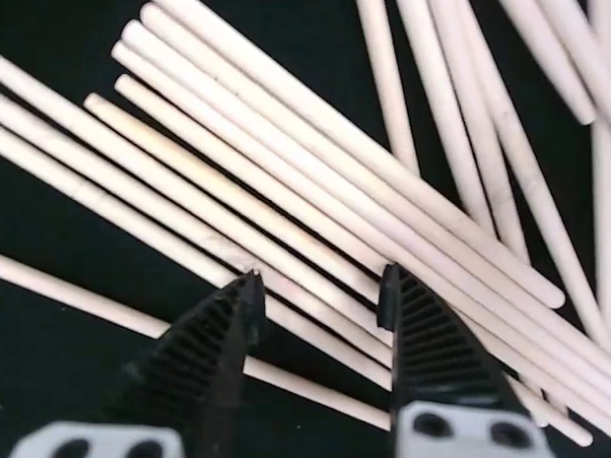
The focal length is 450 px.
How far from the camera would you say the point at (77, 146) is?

approx. 11.8 centimetres

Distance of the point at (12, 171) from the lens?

approx. 12.1 centimetres

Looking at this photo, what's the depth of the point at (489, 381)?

approx. 8.7 centimetres

